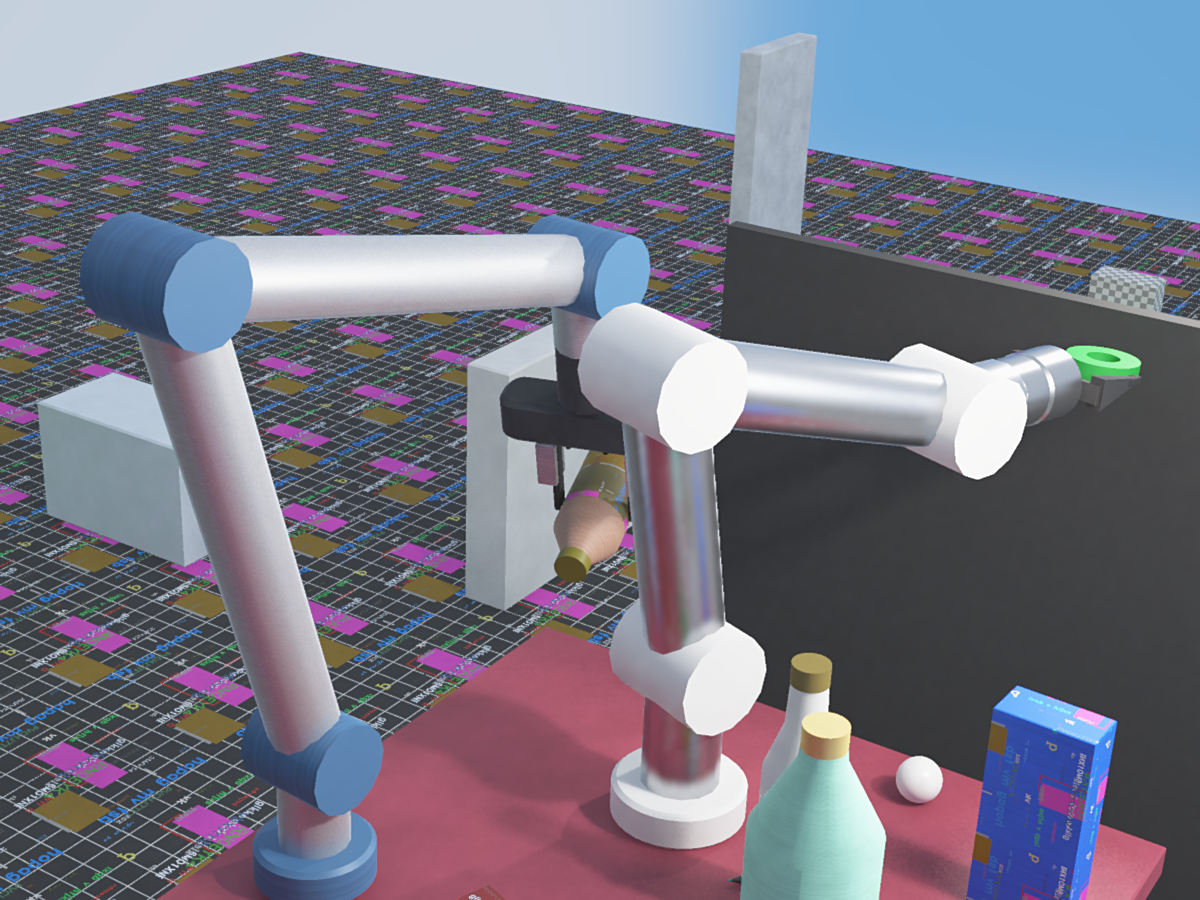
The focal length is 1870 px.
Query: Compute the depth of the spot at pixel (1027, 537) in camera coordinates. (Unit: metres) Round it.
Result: 1.9 m.
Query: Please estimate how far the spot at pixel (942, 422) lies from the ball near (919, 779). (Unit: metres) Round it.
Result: About 0.3 m apart.
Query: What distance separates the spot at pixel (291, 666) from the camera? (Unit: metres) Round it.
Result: Approximately 1.4 m.
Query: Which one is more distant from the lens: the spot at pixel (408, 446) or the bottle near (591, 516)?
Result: The more distant is the spot at pixel (408, 446).
